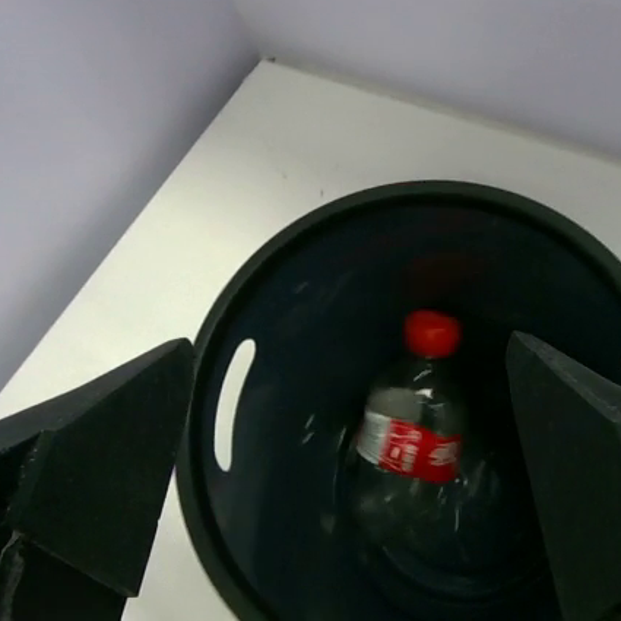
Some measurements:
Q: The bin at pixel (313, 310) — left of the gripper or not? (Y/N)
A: Y.
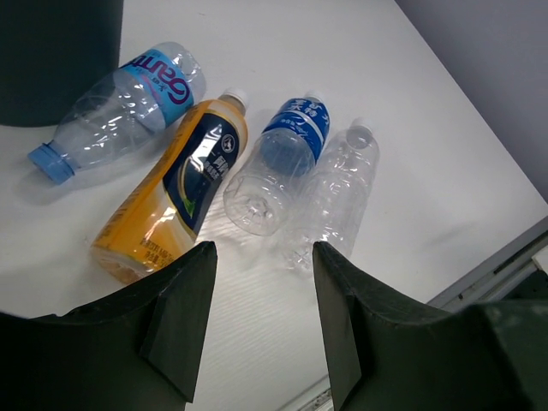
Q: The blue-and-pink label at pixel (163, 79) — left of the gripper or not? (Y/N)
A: Y.
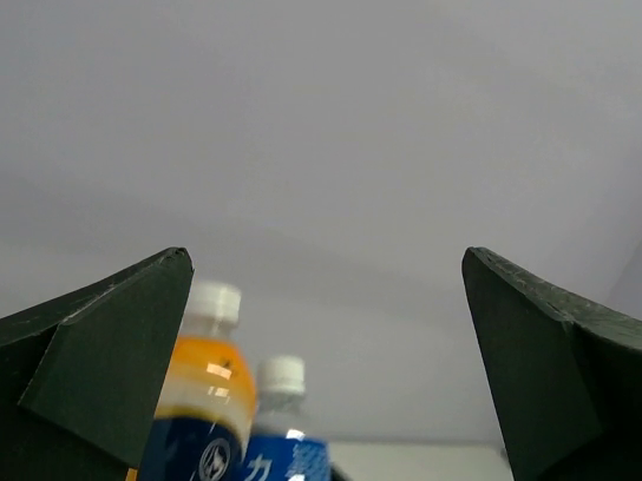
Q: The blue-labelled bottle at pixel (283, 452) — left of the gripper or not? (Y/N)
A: Y.
